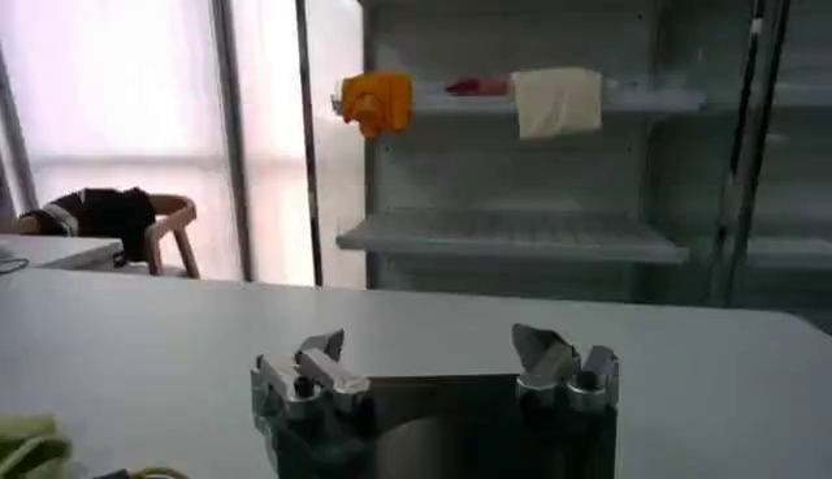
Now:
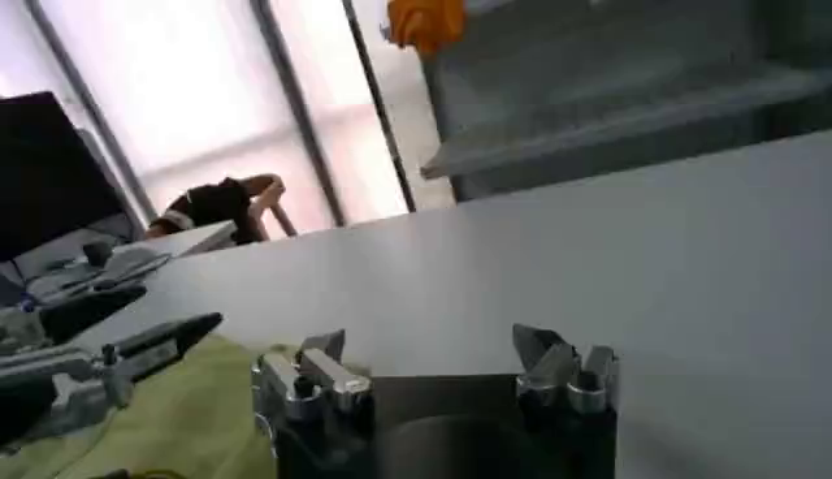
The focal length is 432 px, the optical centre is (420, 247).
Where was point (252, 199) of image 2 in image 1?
[157, 218]
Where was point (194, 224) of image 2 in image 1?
[78, 227]
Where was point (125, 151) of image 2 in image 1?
[23, 127]
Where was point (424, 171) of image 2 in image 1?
[341, 239]
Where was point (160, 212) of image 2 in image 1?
[42, 203]
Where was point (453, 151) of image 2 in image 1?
[376, 228]
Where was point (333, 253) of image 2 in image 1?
[213, 309]
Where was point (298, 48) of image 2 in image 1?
[251, 87]
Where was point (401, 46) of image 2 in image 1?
[346, 120]
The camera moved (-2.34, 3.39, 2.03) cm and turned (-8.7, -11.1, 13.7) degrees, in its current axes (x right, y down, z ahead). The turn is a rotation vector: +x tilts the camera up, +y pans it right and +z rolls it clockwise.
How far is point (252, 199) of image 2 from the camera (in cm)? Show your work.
Match in image 1: (157, 218)
Lens distortion: small
Corrected for the turn = (157, 218) rotated by (8.7, 11.1, -13.7) degrees = (251, 206)
Parallax in y = 206 - 199 = 7 px, too small to triangulate
Depth ≈ 203.1 cm
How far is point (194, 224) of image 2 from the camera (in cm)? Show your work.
Match in image 1: (78, 227)
Lens distortion: small
Corrected for the turn = (78, 227) rotated by (8.7, 11.1, -13.7) degrees = (193, 231)
Parallax in y = 231 - 224 = 7 px, too small to triangulate
Depth ≈ 188.1 cm
